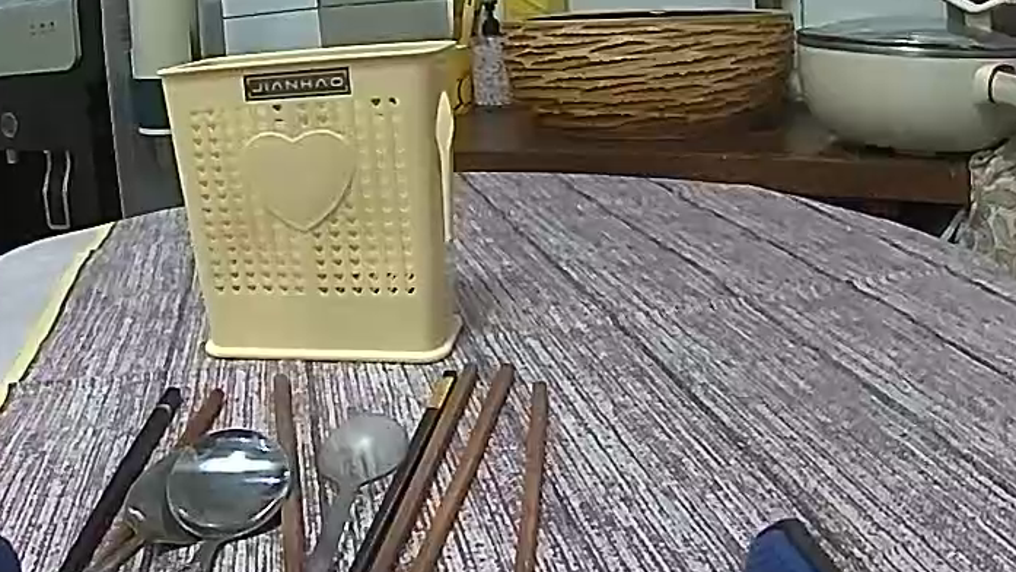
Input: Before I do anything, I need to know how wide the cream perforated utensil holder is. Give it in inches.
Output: Looks like 5.3 inches.
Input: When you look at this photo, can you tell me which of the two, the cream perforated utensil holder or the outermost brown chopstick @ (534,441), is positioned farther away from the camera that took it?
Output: The farther one is the cream perforated utensil holder.
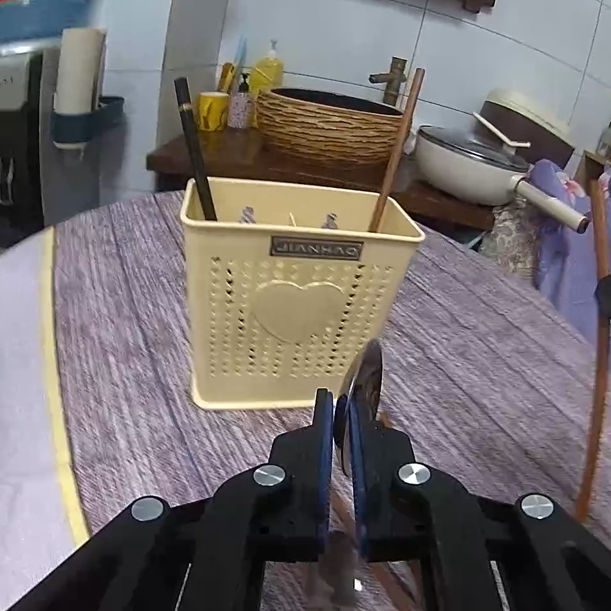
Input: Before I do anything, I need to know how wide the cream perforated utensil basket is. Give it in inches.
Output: Looks like 5.1 inches.
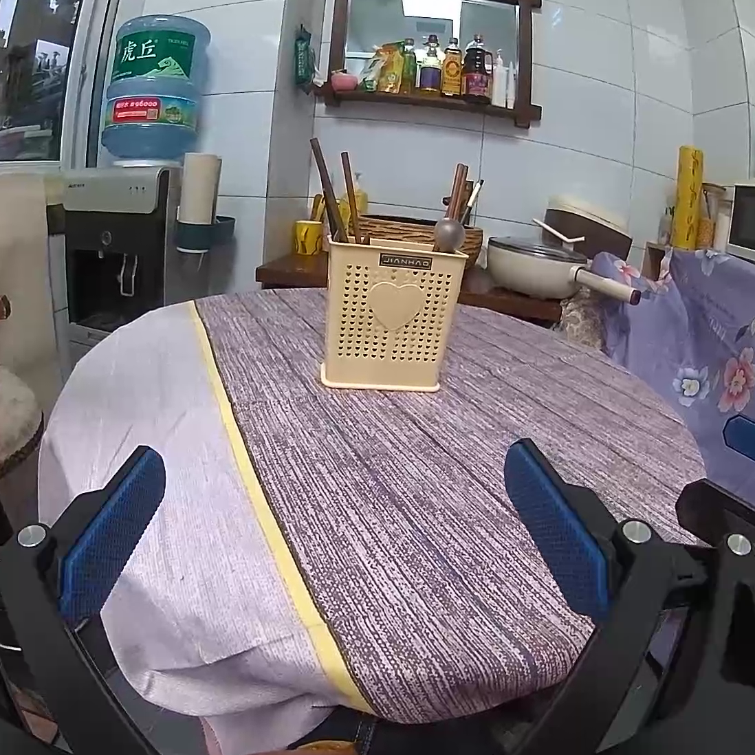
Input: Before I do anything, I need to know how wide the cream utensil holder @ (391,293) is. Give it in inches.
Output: Looks like 5.2 inches.
